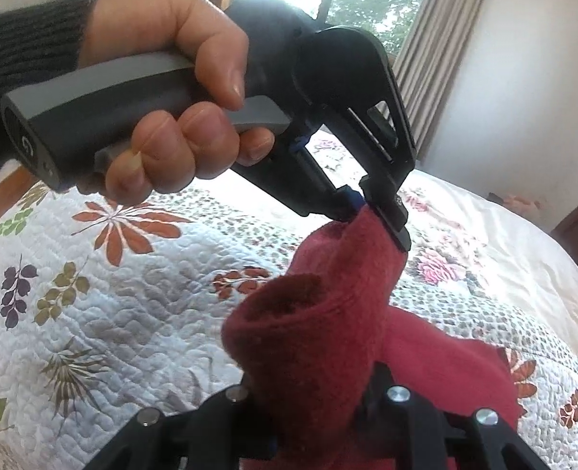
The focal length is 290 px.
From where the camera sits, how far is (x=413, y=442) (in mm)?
53

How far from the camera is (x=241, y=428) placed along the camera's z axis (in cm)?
7.0

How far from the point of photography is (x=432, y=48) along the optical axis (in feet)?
3.977

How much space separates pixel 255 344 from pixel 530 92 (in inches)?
75.81

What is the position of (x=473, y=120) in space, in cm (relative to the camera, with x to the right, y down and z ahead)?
(105.6, -71.2, 138.1)

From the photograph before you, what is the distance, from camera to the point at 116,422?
6.31 inches

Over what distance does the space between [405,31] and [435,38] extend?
10.64 inches

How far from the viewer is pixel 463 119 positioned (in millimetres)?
1405

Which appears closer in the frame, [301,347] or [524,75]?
[301,347]

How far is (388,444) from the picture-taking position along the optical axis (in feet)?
0.216

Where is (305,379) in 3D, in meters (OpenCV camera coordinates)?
(0.004, 0.041, 0.076)

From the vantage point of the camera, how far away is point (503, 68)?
111.0 centimetres

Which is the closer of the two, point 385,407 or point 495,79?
point 385,407

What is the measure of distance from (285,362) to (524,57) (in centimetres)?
191.0

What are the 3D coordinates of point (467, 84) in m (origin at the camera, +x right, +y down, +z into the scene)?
(0.971, -0.895, 1.274)

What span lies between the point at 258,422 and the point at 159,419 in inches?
1.18

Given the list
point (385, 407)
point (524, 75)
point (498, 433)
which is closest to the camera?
point (498, 433)

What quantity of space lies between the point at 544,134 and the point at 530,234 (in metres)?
1.021

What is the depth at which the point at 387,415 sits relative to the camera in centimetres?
7.0

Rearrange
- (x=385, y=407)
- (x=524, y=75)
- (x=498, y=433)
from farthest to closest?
(x=524, y=75) > (x=385, y=407) > (x=498, y=433)

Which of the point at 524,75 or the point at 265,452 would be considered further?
the point at 524,75

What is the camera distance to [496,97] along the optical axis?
4.051ft

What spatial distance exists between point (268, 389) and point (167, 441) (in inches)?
1.37
